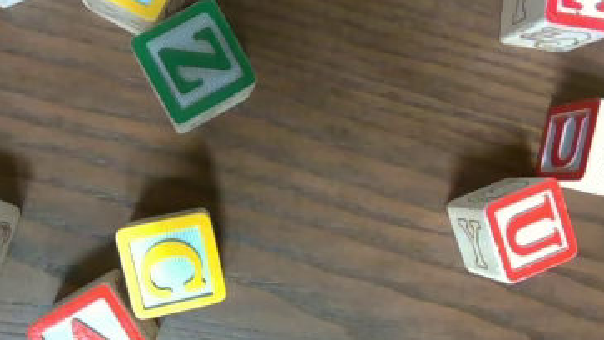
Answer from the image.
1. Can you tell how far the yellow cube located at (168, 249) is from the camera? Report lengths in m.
0.170
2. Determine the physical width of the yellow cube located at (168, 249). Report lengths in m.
0.030
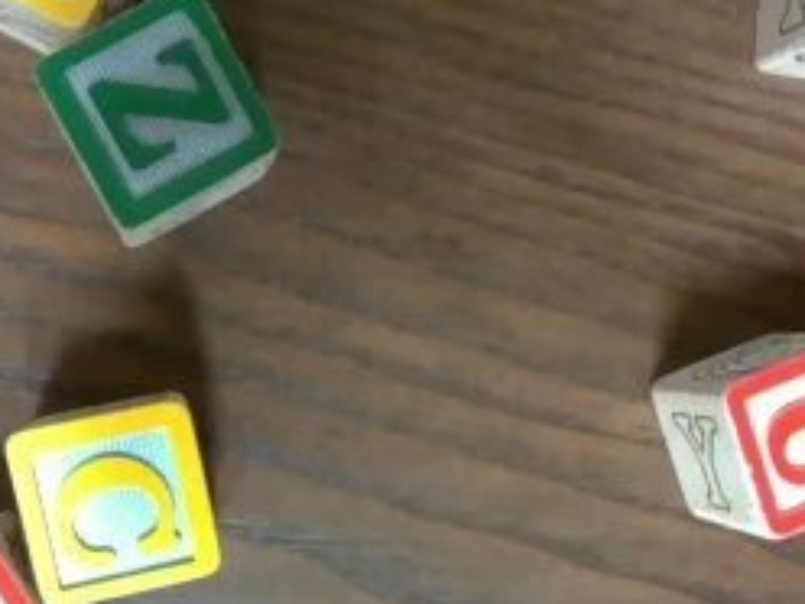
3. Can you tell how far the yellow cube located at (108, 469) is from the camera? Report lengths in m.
0.170
